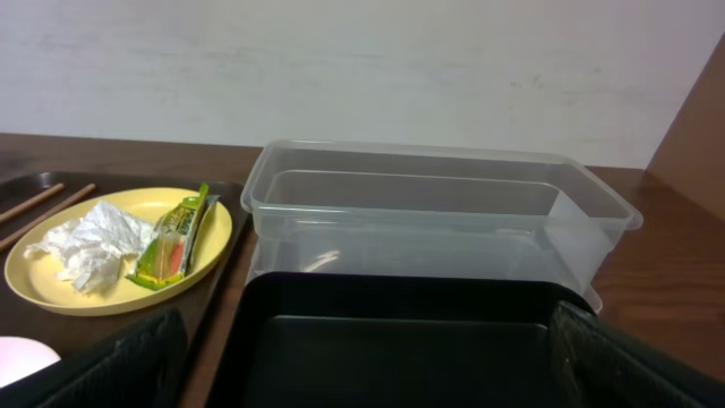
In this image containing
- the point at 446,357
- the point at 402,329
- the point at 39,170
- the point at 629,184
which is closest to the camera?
the point at 446,357

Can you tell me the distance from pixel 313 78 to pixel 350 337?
1.266 feet

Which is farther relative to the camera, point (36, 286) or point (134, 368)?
point (36, 286)

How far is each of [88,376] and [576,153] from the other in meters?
0.670

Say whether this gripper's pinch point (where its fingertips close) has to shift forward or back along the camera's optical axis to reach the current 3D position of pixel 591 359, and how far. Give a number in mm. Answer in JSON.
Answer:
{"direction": "back", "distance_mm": 22}

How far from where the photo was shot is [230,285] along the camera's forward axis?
33.0 cm

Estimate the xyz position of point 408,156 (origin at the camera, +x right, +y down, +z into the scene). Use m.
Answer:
(0.051, -0.047, 0.381)

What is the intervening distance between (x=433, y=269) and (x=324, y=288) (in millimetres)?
91

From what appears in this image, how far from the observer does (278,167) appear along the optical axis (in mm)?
361

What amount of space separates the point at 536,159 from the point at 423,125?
8.73 inches

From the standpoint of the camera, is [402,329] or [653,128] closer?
[402,329]

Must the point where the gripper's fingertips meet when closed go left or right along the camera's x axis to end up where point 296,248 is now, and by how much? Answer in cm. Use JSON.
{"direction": "left", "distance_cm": 4.9}

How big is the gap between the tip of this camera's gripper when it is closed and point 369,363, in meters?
0.192

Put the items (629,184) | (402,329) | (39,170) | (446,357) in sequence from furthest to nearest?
1. (629,184)
2. (39,170)
3. (402,329)
4. (446,357)

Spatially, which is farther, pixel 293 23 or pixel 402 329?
pixel 293 23

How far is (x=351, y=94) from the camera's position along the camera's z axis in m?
0.549

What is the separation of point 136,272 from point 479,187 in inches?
13.31

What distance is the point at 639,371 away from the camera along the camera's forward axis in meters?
0.062

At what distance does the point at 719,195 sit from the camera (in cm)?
49.1

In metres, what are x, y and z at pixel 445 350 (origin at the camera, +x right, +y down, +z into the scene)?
(0.066, 0.113, 0.280)

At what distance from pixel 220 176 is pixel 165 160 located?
101mm

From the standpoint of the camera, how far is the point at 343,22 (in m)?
0.501

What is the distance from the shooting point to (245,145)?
593 millimetres

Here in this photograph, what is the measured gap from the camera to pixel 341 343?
0.281 meters

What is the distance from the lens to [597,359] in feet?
0.235

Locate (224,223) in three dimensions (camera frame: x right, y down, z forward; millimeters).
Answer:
(-139, 22, 379)

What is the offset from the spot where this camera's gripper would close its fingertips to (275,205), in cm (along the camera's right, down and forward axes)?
(-6.1, -3.3, 17.5)
